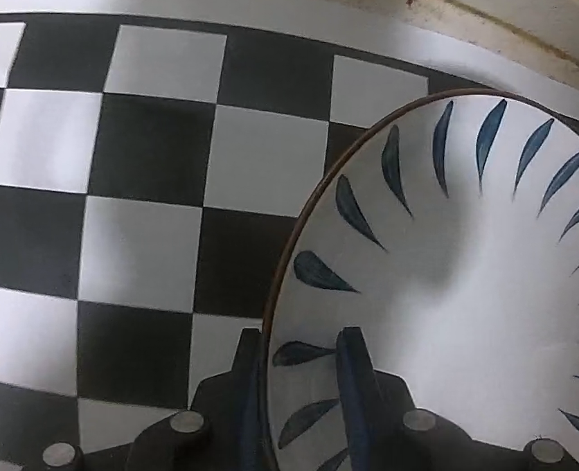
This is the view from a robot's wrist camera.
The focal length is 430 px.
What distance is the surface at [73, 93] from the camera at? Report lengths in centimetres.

13.9 cm

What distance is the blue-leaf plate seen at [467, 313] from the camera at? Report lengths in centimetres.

14.6 cm

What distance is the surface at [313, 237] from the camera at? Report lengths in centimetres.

11.5 cm

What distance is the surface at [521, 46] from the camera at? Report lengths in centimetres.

18.4 cm

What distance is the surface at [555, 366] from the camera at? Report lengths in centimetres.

14.6 cm

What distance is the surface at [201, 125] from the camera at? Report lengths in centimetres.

15.0 cm

